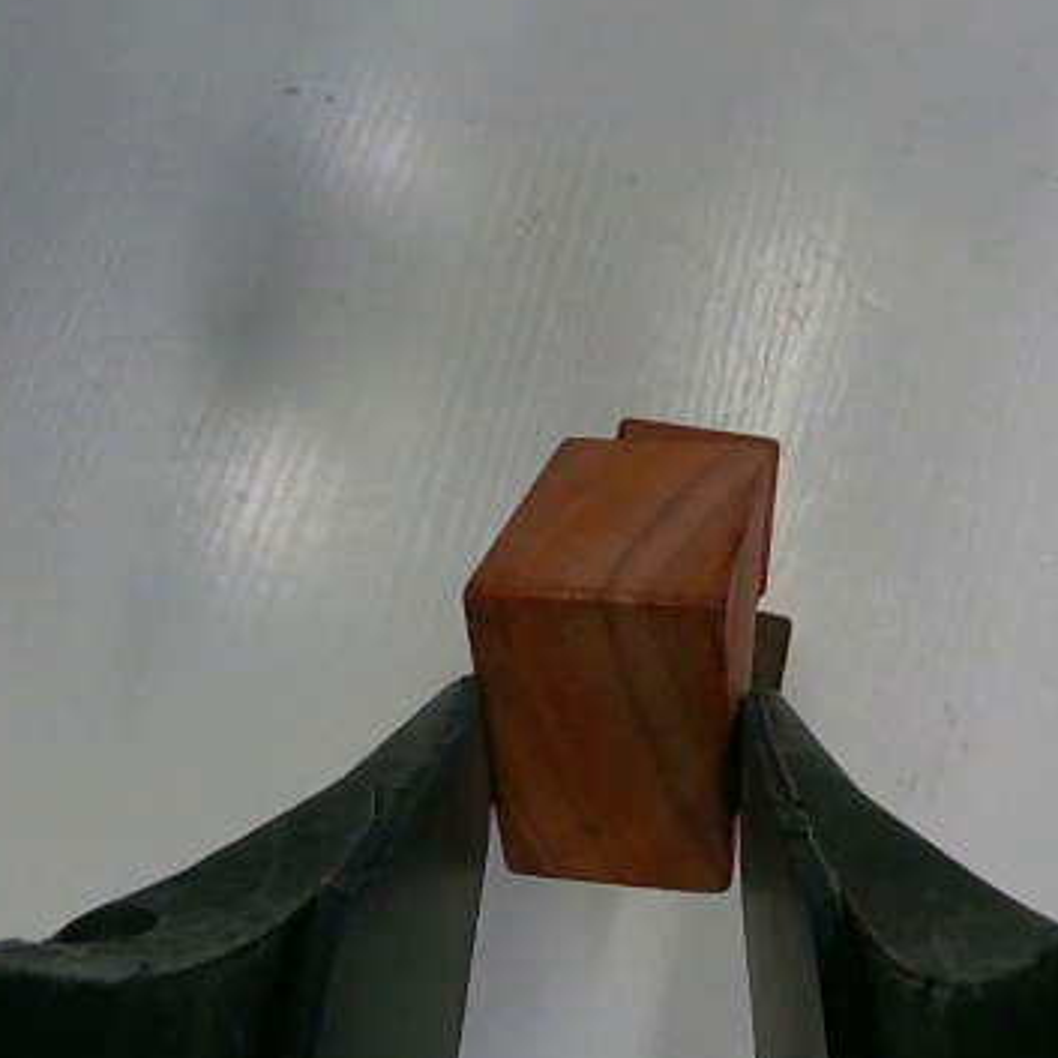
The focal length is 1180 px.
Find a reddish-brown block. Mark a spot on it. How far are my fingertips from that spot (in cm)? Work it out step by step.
Where the fingertips would meet: at (614, 715), depth ≈ 14.9 cm
Reddish-brown block: at (615, 588), depth ≈ 12.7 cm
Forward = object depth - fingertip depth = 12.7 - 14.9 = -2.2 cm
Right of the fingertips ≈ 0.1 cm
Down from the fingertips ≈ -1.6 cm
Total distance = √(forward² + right² + down²) = √((-2.2)² + 0.1² + (-1.6)²) = 2.7 cm
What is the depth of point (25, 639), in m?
0.294
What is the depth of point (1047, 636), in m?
0.322
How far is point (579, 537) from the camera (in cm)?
13.7
